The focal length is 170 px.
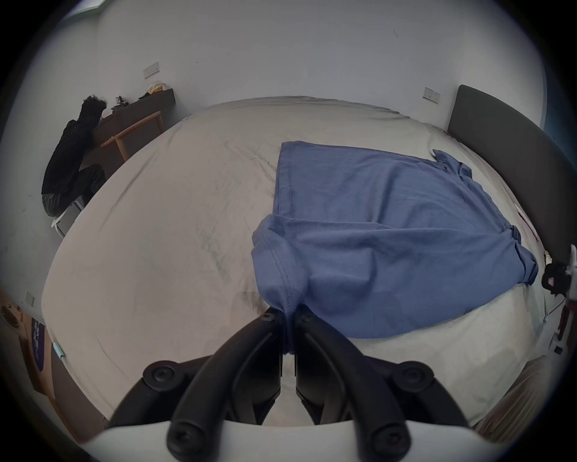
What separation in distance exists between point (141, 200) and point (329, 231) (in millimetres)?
375

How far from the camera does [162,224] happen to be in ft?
0.751

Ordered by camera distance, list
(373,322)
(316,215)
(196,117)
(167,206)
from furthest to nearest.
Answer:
(196,117), (167,206), (316,215), (373,322)

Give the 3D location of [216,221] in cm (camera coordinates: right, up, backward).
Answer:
(-10.3, 1.4, -23.0)

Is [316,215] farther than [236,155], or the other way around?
[236,155]

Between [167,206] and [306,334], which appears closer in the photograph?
[306,334]

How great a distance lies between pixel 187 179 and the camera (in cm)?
30.5

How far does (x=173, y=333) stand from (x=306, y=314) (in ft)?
0.506

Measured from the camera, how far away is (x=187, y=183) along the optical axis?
293mm

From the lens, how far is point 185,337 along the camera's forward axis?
0.442ft

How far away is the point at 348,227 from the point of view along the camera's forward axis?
0.656 ft

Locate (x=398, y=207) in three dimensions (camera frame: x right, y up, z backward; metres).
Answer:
(0.175, 0.039, -0.235)

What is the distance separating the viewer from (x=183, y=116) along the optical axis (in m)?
1.010

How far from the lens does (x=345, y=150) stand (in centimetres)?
36.0

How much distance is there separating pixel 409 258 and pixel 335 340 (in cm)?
16.2

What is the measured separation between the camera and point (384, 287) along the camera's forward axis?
0.512 ft

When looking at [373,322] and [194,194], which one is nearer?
[373,322]

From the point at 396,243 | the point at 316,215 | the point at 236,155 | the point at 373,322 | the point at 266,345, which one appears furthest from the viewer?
the point at 236,155

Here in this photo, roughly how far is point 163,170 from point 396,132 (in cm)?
80.8

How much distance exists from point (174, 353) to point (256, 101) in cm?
115.6

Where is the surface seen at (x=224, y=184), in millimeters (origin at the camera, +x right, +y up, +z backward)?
(-115, 84, -284)

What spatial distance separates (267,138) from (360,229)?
35.6cm

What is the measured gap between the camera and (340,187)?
267 mm
